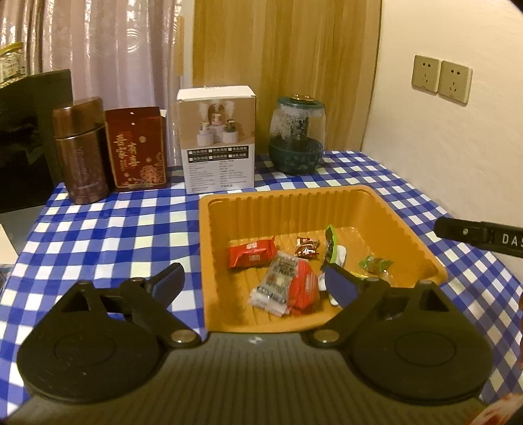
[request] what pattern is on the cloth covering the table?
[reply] It's a blue and white check.
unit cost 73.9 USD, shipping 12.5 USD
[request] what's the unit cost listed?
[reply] 73.9 USD
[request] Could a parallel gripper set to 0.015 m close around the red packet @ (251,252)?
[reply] no
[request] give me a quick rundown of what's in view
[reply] A yellow-orange open container holding several small wrapped items sits on a checkered tablecloth, with black gripper parts in the foreground. Behind it are a dark brown canister, a reddish-brown box, a white and brown box and a glass jar with a dark lid. Curtains hang at the back and there are outlets on the wall to the right.
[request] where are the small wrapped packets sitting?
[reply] They're inside the yellow-orange open container.
